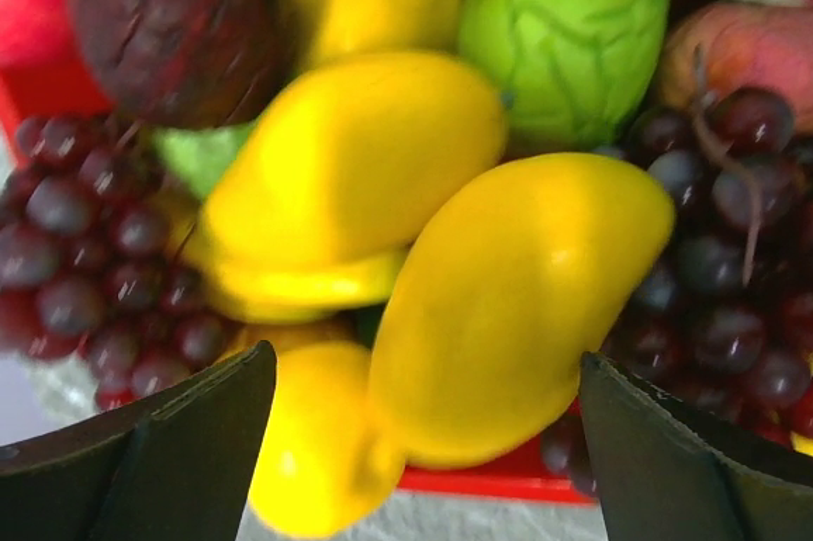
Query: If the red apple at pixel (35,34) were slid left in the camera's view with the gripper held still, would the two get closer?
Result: no
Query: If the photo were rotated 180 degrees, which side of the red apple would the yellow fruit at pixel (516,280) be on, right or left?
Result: left
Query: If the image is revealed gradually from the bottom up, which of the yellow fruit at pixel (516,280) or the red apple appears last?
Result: the red apple
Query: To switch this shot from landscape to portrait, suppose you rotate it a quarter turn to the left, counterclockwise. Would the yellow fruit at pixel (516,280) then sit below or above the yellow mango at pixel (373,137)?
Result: above
